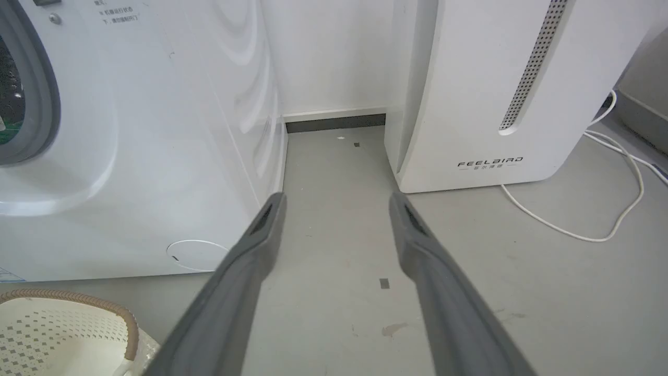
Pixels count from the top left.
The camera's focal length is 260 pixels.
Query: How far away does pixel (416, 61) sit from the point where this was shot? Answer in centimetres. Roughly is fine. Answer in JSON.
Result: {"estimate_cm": 44}
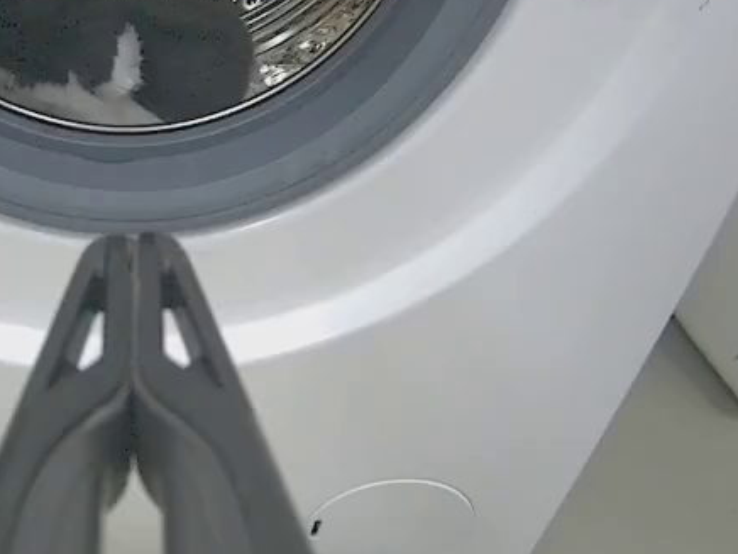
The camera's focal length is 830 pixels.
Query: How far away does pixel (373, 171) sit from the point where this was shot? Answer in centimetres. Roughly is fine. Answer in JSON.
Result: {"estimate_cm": 43}
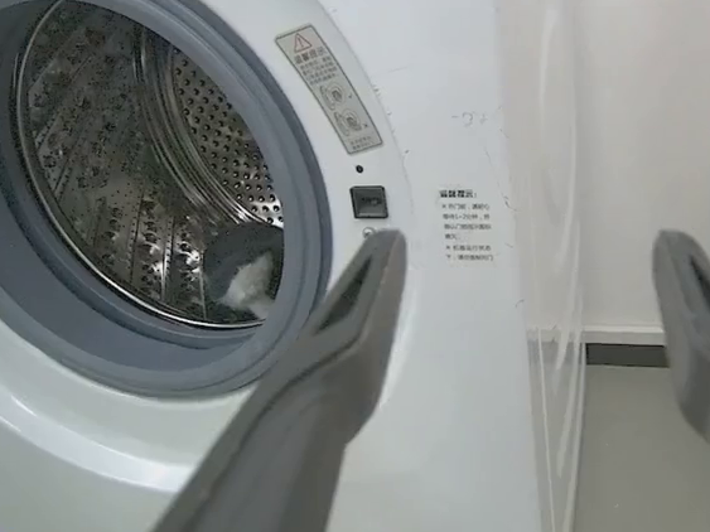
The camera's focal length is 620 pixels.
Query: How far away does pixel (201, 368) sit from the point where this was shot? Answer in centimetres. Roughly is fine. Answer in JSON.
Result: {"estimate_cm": 54}
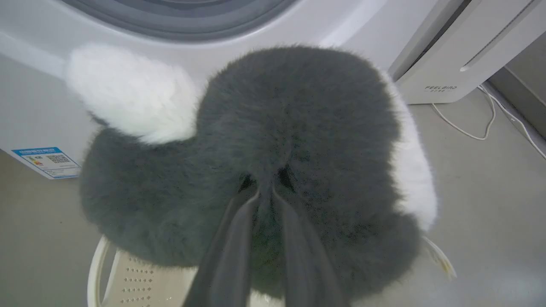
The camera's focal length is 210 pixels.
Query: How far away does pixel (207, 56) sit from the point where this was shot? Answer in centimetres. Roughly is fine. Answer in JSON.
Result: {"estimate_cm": 28}
